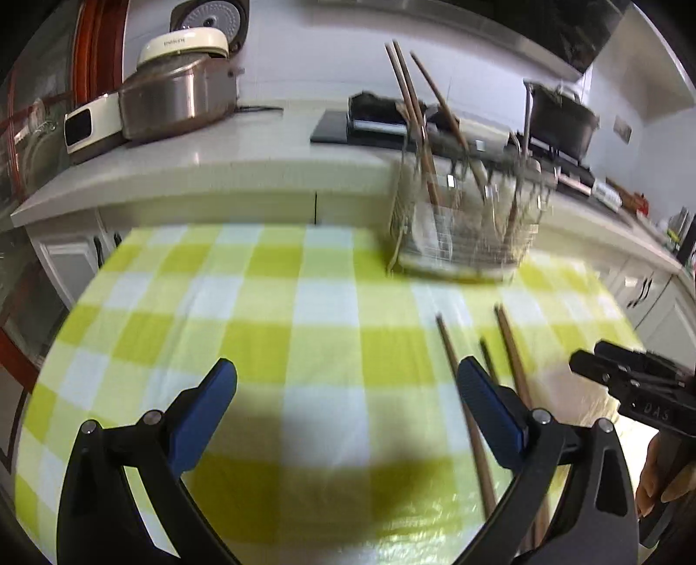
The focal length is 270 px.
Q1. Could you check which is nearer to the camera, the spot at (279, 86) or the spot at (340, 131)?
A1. the spot at (340, 131)

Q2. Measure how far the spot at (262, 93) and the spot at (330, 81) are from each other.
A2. 214 mm

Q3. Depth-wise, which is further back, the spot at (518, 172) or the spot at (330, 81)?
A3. the spot at (330, 81)

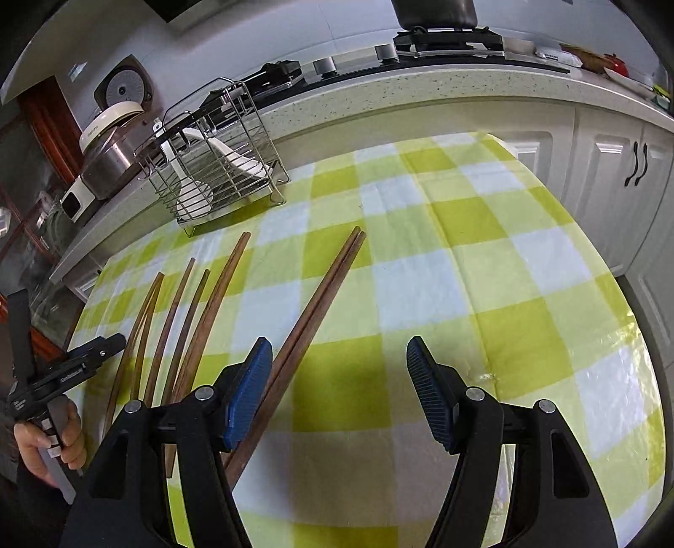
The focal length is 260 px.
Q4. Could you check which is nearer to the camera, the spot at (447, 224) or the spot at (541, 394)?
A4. the spot at (541, 394)

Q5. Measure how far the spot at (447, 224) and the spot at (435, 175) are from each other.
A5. 82 mm

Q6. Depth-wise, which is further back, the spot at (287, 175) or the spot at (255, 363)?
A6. the spot at (287, 175)

